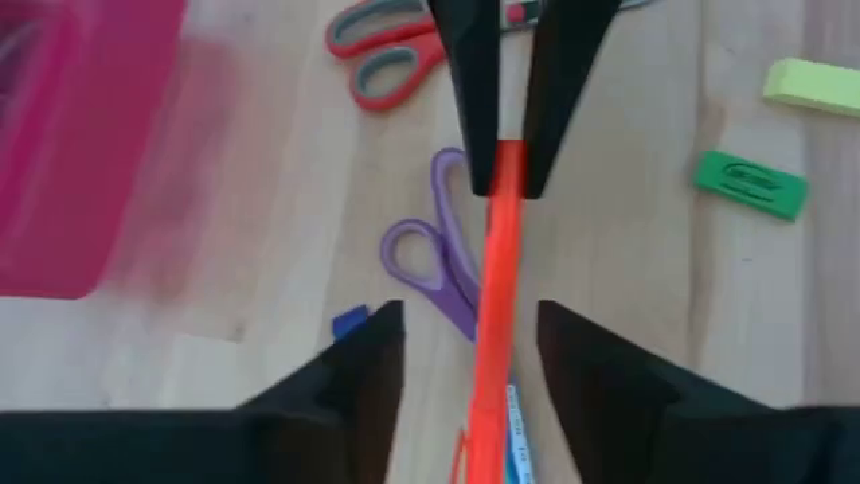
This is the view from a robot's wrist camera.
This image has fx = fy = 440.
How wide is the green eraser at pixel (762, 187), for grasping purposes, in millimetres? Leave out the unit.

20

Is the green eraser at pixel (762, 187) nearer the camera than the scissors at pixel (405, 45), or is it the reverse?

green eraser

